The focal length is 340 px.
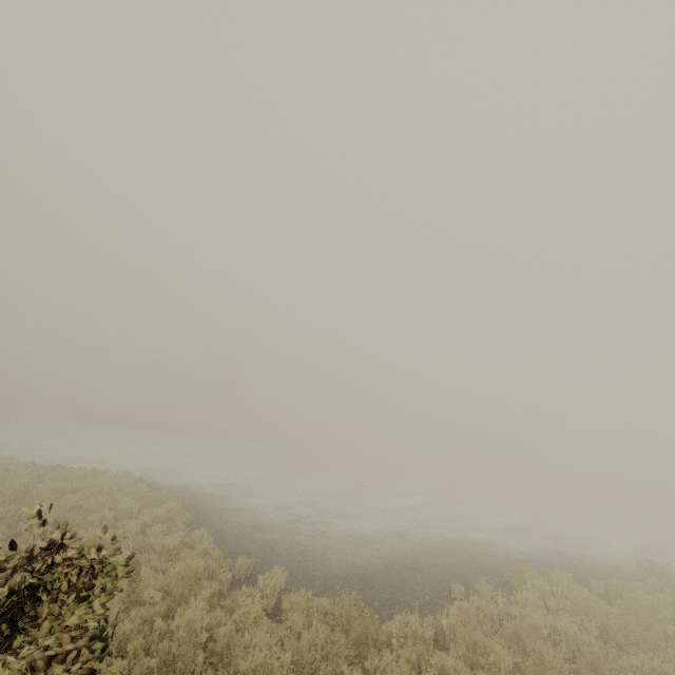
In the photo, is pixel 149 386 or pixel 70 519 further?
pixel 149 386

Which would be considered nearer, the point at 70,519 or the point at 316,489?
the point at 70,519

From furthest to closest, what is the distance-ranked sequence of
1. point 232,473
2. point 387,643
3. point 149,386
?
1. point 149,386
2. point 232,473
3. point 387,643

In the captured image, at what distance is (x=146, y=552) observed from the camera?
743cm

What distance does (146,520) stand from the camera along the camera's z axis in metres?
9.45

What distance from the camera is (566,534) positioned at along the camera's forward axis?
649 inches

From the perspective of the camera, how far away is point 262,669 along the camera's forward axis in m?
4.30

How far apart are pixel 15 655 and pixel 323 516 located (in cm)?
1242

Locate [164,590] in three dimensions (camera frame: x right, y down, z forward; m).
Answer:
(-3.31, 4.82, 6.45)

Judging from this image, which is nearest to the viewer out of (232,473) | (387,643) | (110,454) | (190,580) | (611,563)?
(387,643)

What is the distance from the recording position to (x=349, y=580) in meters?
8.31

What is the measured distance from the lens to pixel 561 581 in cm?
905

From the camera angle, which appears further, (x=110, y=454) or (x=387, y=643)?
(x=110, y=454)

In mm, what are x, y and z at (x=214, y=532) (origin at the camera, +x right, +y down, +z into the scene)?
(-3828, 6063, 10516)

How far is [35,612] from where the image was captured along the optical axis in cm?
283

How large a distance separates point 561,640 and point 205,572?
716cm

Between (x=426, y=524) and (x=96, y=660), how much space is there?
1301 centimetres

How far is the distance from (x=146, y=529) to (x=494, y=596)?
9.05 metres

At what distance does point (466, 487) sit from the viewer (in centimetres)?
3027
